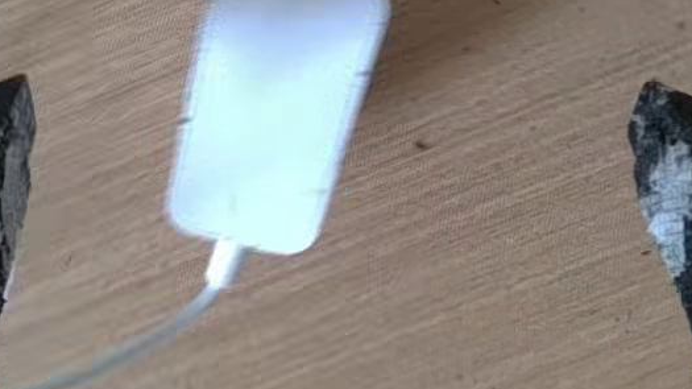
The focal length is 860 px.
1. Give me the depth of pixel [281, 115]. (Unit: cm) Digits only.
14.2
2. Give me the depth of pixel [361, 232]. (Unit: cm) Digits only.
21.4
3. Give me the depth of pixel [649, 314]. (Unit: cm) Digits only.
22.5
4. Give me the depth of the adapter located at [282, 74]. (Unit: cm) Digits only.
13.9
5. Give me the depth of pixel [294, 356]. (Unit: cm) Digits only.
22.0
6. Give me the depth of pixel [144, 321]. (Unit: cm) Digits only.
21.4
